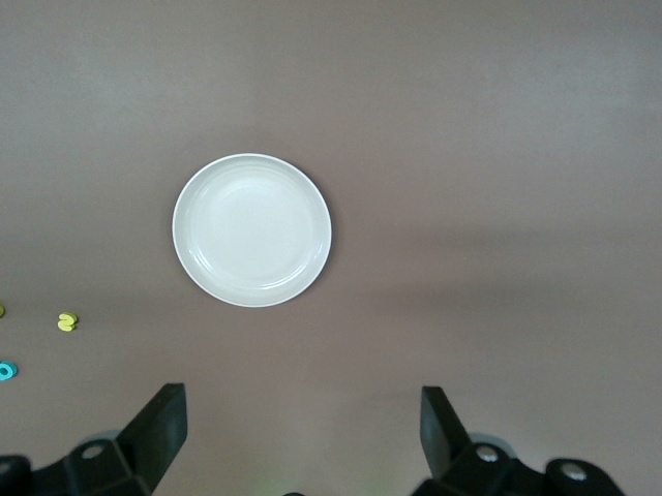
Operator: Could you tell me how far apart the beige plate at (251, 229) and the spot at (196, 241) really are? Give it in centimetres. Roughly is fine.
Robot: Roughly 7 centimetres in a straight line.
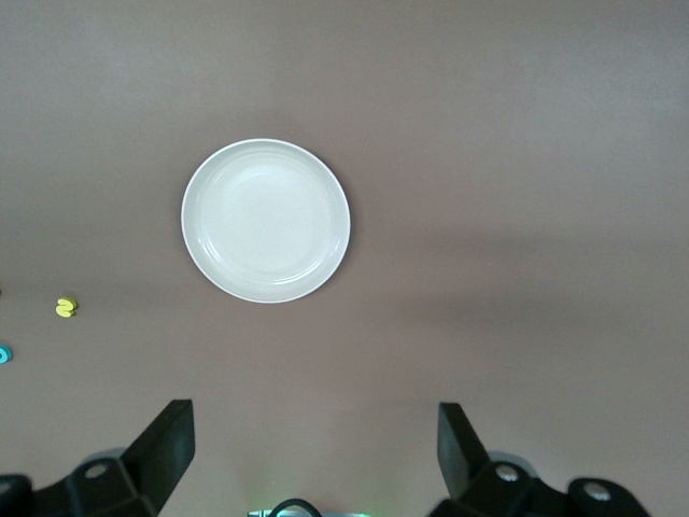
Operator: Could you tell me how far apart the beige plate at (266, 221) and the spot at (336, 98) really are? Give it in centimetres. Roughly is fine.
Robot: Roughly 17 centimetres in a straight line.
